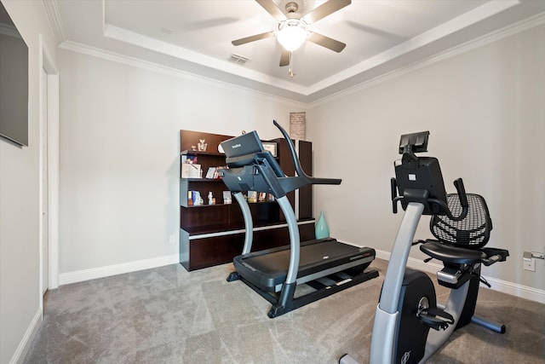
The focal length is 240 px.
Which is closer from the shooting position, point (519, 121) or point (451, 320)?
point (451, 320)

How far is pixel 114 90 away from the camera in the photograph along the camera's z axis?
305 cm

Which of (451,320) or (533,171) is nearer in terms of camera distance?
(451,320)

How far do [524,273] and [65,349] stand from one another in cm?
404

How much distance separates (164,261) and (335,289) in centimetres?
230

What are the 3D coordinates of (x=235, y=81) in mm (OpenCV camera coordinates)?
(-596, -1618, 3875)

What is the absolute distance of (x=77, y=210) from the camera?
2816mm

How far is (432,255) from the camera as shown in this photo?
172 cm

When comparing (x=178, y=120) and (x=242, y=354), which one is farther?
(x=178, y=120)

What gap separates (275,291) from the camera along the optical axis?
2285mm

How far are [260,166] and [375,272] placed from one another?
81.0 inches

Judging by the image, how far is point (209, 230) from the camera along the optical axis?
3318mm

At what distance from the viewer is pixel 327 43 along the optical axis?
7.97 ft

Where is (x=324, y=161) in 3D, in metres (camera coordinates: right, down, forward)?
(0.98, -0.39, 4.60)

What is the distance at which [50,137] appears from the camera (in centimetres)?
258

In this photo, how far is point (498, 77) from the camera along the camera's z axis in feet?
8.53

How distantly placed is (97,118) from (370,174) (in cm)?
385

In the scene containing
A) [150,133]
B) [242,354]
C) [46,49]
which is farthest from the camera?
[150,133]

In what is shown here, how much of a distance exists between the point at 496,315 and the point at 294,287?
1.77 meters

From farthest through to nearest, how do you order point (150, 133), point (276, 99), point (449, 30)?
1. point (276, 99)
2. point (150, 133)
3. point (449, 30)

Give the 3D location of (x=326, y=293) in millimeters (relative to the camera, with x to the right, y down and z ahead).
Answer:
(551, 1136, 2451)

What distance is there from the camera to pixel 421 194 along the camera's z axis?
1.37 meters

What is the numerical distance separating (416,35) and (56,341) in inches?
179
